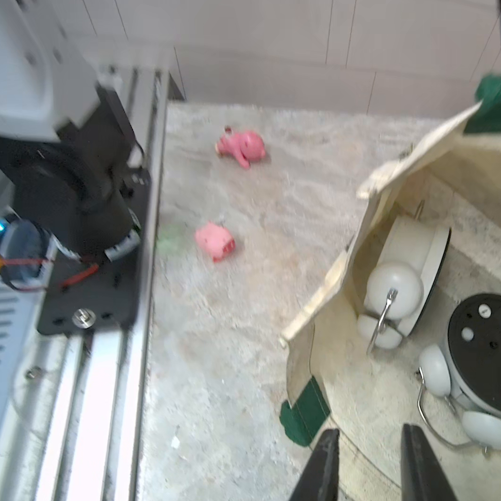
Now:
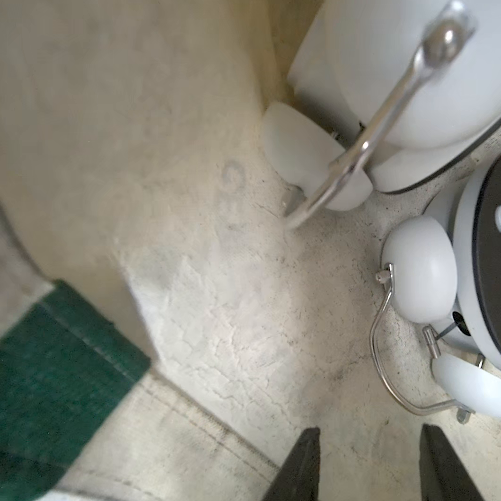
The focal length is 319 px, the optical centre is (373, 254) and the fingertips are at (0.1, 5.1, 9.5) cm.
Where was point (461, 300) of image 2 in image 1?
[456, 379]
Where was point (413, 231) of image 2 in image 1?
[426, 350]
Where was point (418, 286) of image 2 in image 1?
[433, 376]
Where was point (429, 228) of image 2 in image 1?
[432, 348]
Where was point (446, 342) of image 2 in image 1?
[461, 405]
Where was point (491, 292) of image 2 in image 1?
[466, 371]
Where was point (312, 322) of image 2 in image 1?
[389, 402]
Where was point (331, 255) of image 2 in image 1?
[393, 370]
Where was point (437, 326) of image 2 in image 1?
[453, 396]
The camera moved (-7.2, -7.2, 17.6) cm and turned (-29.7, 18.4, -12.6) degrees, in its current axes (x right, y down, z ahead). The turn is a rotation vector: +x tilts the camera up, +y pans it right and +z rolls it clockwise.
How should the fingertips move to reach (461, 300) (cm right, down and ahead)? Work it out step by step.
Same point in image 1: (456, 379)
Lens distortion: small
Corrected for the turn = (456, 379) rotated by (29.7, -18.4, 12.6) degrees = (339, 209)
Shift in x = 339 - 461 = -122 px
Pixels from centre = 339 - 373 = -34 px
Depth = (focal length × move right - pixels from centre × move ahead) / shift = (319 × (-7.2) - (-34) × 17.6) / (-122) = (-2296.8 - (-598.4)) / (-122) = -1698.4 / (-122) = 13.9 cm
Right of the camera = (x - centre x) × depth / focal length = (461 - 373) × 13.9 / 319 = 3.8 cm
Down from the camera = (y - centre y) × depth / focal length = (300 - 254) × 13.9 / 319 = 2.0 cm
Offset = (right, down, depth) - fingertips = (3.8, 2.0, 13.9) - (0.1, 5.1, 9.5) = (3.7, -3.1, 4.4) cm
Would the fingertips close on that exact spot? no
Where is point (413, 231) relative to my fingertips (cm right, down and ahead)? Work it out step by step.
Same point in image 1: (426, 350)
Lens distortion: small
Corrected for the turn = (426, 350) rotated by (29.7, -18.4, 12.6) degrees = (318, 178)
Shift in x = 318 - 413 = -95 px
Pixels from centre = 318 - 373 = -55 px
Depth = (focal length × move right - pixels from centre × move ahead) / shift = (319 × (-7.2) - (-55) × 17.6) / (-95) = (-2296.8 - (-968)) / (-95) = -1328.8 / (-95) = 14.0 cm
Right of the camera = (x - centre x) × depth / focal length = (413 - 373) × 14.0 / 319 = 1.8 cm
Down from the camera = (y - centre y) × depth / focal length = (231 - 254) × 14.0 / 319 = -1.0 cm
Offset = (right, down, depth) - fingertips = (1.8, -1.0, 14.0) - (0.1, 5.1, 9.5) = (1.7, -6.1, 4.5) cm
Would the fingertips close on that exact spot? no
